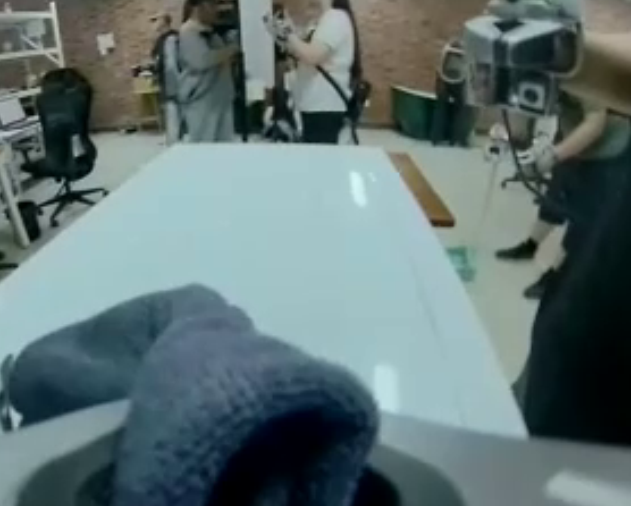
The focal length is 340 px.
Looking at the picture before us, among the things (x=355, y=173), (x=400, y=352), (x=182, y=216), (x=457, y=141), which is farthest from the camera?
(x=457, y=141)

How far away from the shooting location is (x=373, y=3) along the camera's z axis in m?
3.961

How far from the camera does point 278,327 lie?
173 millimetres

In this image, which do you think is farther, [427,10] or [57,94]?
[427,10]

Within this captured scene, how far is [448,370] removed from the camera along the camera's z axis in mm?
159

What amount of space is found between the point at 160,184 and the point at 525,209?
122.35 inches

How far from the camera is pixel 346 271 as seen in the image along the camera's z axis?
0.219 meters

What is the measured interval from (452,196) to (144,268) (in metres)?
3.016

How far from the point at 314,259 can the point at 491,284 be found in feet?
6.432

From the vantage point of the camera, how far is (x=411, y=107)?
13.781 feet

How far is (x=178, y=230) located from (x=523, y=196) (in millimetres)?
3405

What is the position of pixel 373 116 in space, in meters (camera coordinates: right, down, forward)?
(0.855, -1.855, 4.633)

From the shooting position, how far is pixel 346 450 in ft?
0.232

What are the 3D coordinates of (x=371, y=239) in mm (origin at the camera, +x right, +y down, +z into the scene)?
(40, -10, 255)

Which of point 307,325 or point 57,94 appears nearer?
point 307,325

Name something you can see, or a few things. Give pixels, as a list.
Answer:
- cloth (214, 454)

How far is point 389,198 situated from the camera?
1.044ft

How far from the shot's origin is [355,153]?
1.421 feet
